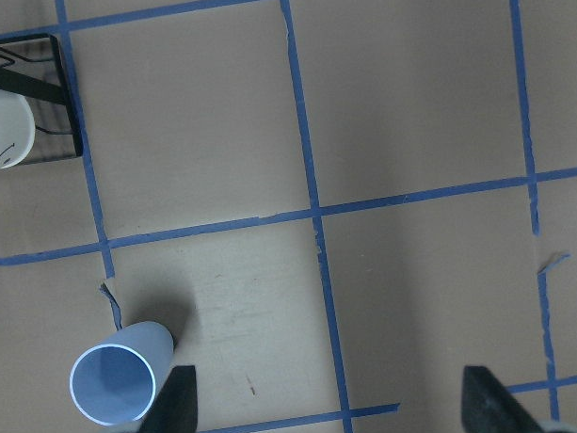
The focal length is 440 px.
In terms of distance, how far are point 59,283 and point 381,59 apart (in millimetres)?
433

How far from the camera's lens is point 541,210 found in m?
0.48

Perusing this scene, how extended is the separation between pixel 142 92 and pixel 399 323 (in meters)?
0.38

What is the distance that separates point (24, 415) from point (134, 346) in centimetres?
22.8

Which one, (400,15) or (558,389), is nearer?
(400,15)

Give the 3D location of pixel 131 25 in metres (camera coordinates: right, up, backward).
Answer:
(-0.167, 0.203, -0.468)

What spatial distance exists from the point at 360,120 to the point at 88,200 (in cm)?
31.2

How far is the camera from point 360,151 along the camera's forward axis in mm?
476

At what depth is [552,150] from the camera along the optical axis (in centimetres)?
47.2

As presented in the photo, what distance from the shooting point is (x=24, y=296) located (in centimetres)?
49.5

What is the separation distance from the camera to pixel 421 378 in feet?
1.63

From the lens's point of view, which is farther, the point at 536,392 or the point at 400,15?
the point at 536,392

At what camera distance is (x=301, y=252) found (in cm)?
48.7

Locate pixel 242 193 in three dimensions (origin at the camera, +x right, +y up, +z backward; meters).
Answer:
(-0.051, 0.025, -0.482)

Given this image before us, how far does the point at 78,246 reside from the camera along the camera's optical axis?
490mm

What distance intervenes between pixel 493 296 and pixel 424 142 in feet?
0.62

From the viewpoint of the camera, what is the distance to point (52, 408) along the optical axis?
1.664 feet

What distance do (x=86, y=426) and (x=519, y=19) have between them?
66.4 cm

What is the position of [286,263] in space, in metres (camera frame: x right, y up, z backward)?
(-0.002, -0.052, -0.488)

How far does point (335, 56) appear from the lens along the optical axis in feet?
1.53
